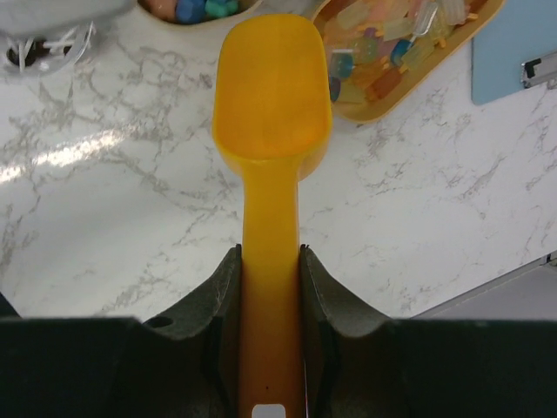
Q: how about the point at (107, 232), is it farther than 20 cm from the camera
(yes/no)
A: yes
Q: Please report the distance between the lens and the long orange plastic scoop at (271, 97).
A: 17.0 cm
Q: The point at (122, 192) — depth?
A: 29.1 cm
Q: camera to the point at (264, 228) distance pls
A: 13.2 cm
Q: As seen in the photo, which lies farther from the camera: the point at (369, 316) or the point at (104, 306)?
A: the point at (104, 306)
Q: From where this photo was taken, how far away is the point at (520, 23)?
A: 33.2 cm
